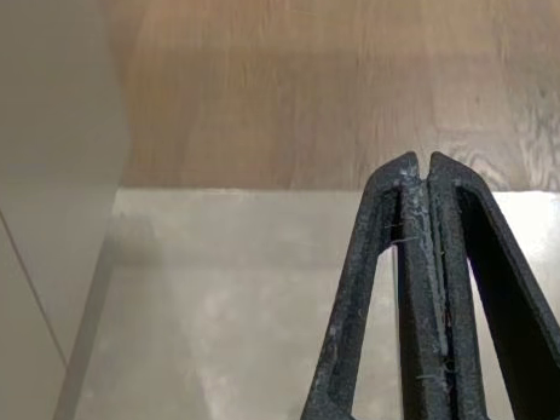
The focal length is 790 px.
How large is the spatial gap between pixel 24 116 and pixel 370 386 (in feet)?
1.577

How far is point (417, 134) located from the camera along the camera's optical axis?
1279 mm

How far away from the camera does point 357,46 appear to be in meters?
1.474

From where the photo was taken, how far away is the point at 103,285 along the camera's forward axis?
1.089m

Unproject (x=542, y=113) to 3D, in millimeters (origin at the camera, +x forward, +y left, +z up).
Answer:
(1313, -453, 166)

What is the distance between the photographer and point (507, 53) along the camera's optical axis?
143.6cm

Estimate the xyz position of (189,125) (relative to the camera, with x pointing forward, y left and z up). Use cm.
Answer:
(133.5, 14.5, 14.0)

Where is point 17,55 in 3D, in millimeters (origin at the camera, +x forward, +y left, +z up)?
(719, 227, 136)

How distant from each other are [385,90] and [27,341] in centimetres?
82.4

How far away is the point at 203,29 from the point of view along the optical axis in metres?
1.534

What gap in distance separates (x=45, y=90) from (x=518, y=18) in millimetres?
1042

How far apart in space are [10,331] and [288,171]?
0.607 m

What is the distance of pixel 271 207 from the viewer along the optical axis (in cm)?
117.5

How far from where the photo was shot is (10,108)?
70.3cm

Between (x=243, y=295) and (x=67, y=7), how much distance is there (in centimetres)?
42.5

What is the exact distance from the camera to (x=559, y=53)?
1.429 meters

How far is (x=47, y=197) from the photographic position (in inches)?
31.42

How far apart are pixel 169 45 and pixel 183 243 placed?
1.701 ft
